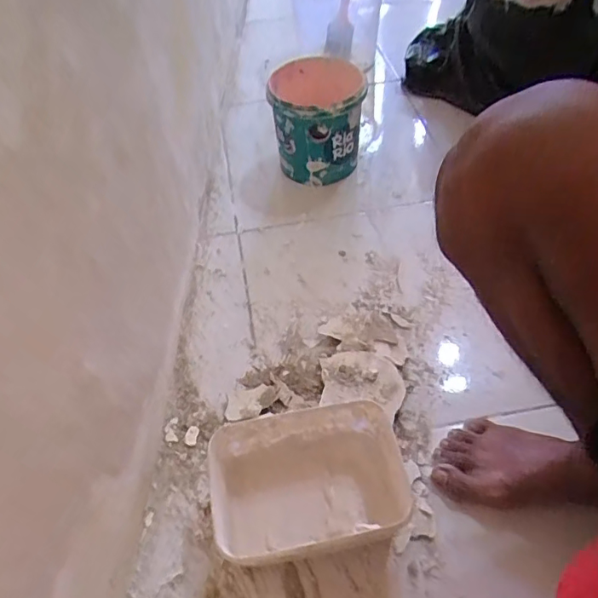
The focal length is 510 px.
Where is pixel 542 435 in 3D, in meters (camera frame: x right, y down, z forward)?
(0.282, 0.159, 0.593)

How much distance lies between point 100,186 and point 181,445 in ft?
1.068

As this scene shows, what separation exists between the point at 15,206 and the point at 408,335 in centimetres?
51.1

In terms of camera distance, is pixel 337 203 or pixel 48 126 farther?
pixel 337 203

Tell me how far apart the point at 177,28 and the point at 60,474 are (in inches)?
29.17

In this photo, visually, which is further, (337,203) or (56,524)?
(337,203)

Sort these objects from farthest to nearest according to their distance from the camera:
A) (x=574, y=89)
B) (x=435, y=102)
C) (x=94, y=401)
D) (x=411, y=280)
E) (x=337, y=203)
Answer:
1. (x=435, y=102)
2. (x=337, y=203)
3. (x=411, y=280)
4. (x=94, y=401)
5. (x=574, y=89)

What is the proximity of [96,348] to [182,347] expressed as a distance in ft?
0.848

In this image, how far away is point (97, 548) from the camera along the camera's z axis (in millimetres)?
469

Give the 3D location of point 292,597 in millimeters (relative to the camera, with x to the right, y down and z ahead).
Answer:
(-6, 303, 518)

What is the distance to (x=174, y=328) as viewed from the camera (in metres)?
0.695

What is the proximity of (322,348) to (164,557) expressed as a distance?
12.28 inches

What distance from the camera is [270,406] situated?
65.0cm

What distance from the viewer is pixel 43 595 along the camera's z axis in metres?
0.373

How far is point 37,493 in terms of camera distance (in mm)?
350

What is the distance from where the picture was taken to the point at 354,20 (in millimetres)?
1209

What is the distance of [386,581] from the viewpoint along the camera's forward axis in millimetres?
526

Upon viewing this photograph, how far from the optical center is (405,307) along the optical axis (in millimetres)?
746

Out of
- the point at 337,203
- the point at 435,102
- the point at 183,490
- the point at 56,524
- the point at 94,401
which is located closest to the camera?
the point at 56,524

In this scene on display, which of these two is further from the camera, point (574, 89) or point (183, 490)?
point (183, 490)

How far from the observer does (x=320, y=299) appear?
76.1 centimetres

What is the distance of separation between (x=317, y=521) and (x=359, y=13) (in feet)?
3.689

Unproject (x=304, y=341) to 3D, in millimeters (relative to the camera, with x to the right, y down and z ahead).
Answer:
(8, 59, 714)
